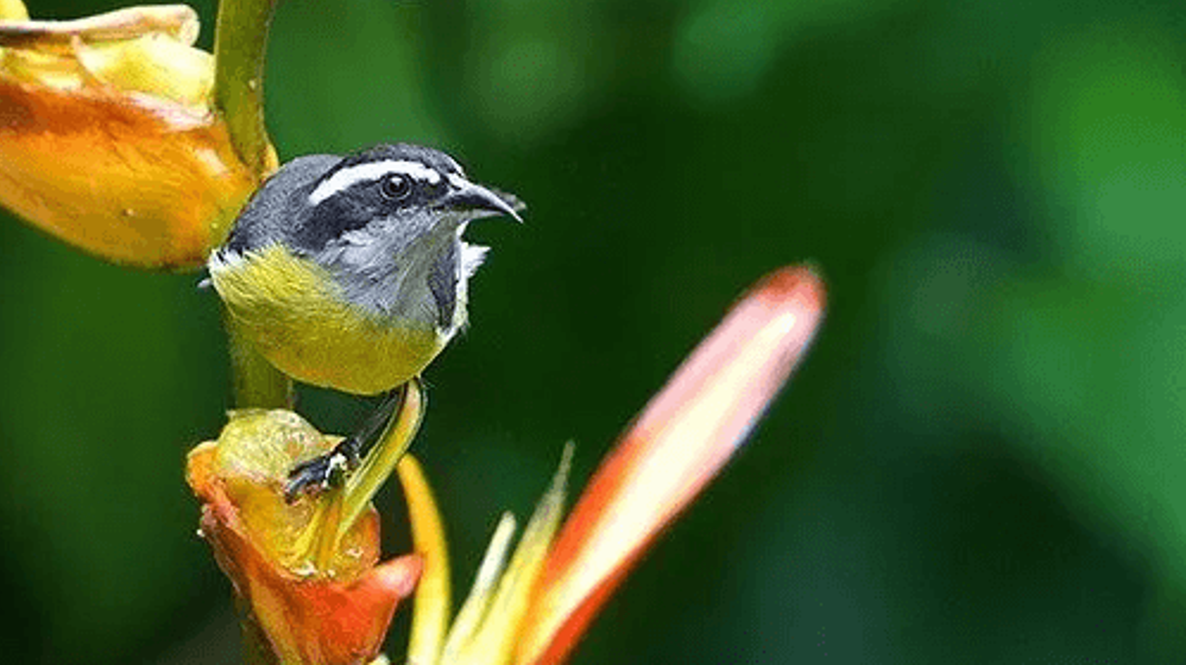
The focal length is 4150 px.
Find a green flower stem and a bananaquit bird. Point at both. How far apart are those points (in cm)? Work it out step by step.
Green flower stem: at (248, 93), depth ≈ 71.7 cm
Bananaquit bird: at (355, 276), depth ≈ 67.3 cm
Gap in the image plane ≈ 3.6 cm
Depth gap = 71.7 − 67.3 = 4.4 cm
Distance = √(gap in the image plane² + depth gap²) = √(3.6² + 4.4²) = 5.7 cm
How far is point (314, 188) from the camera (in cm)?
67.8
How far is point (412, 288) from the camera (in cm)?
67.8
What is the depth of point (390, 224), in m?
0.67
